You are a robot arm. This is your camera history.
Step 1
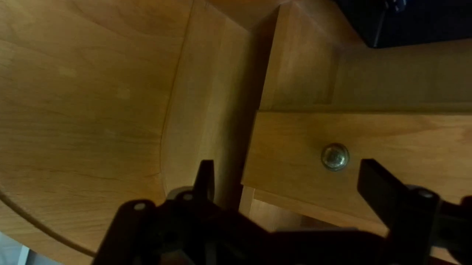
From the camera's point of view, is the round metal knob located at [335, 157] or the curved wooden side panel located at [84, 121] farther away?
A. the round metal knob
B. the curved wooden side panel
B
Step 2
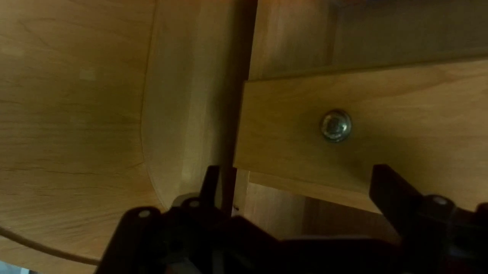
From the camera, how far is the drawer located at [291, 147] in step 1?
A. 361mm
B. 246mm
B
